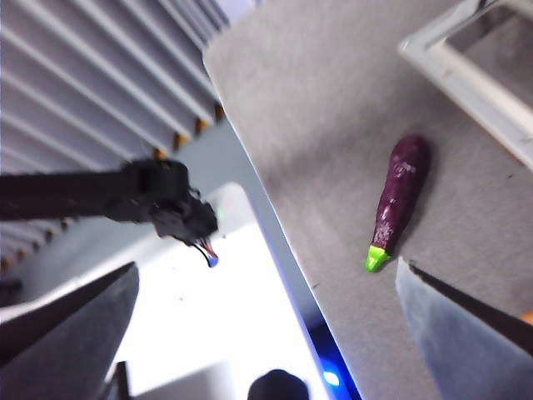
| the eggplant side relative to gripper (left/right) | Right. |
| the eggplant distance along gripper axis | 273 mm. |
